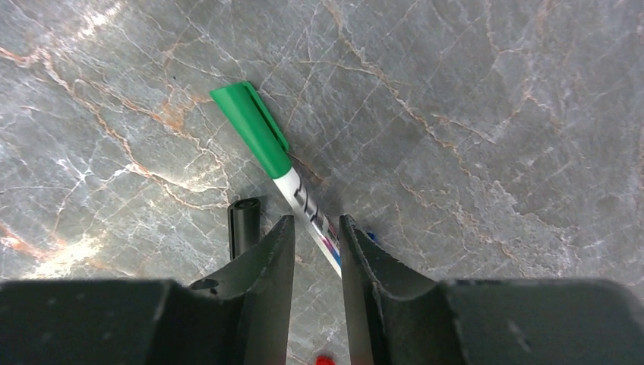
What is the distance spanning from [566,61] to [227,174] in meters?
0.154

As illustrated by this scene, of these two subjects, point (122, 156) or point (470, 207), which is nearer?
point (122, 156)

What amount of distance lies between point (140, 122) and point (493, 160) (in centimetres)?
15.7

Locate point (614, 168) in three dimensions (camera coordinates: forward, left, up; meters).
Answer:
(0.168, -0.152, 0.008)

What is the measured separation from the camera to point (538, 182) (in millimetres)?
165

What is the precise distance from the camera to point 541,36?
0.440ft

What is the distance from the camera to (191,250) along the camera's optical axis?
0.156 meters

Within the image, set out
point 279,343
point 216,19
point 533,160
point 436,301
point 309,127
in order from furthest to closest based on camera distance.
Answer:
1. point 533,160
2. point 309,127
3. point 216,19
4. point 279,343
5. point 436,301

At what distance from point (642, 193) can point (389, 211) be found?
144 millimetres

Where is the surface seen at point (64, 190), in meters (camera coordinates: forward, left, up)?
(0.135, 0.106, -0.003)

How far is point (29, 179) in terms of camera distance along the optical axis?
0.131 metres

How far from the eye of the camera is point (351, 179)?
0.150 m

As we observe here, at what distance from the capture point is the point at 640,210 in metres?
0.183

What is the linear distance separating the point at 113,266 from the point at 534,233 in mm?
218

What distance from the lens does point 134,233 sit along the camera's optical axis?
148 millimetres

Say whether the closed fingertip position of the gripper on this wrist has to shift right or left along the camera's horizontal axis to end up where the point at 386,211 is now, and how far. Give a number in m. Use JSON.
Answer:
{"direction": "right", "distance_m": 0.034}

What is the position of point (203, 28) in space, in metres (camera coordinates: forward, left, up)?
(0.117, 0.042, 0.056)

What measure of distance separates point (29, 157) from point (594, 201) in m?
0.268

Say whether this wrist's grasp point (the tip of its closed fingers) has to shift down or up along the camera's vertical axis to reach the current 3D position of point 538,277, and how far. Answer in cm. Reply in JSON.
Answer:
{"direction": "down", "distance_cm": 3.9}

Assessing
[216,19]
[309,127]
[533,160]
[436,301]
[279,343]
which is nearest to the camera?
[436,301]

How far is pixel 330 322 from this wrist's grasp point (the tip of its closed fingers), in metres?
0.073

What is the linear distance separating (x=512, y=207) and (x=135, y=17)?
0.616 feet

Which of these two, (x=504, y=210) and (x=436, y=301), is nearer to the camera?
(x=436, y=301)

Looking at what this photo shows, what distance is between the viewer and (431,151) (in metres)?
0.150

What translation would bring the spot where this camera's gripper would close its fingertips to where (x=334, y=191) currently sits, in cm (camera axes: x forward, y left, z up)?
(0.3, -0.8, 1.4)

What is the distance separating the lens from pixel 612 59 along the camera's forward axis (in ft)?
0.468

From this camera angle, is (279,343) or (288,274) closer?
(279,343)
